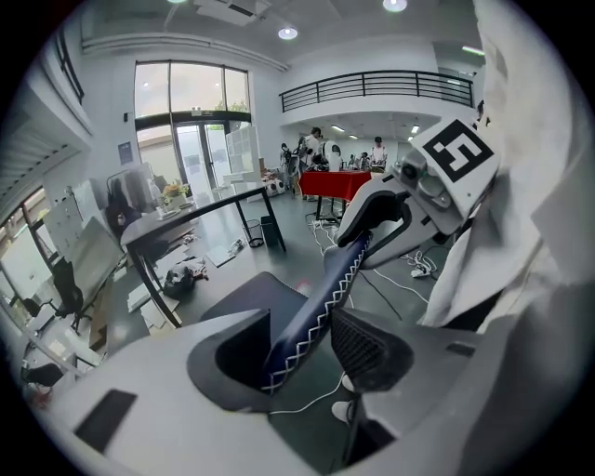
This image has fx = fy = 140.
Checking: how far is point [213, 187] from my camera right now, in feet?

approx. 12.3 ft

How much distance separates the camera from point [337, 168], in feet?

approx. 5.5 ft

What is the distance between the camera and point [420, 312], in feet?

approx. 2.7 ft

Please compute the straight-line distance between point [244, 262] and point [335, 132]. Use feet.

approx. 24.0 ft

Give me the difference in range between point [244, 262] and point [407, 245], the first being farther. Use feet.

approx. 4.3 ft

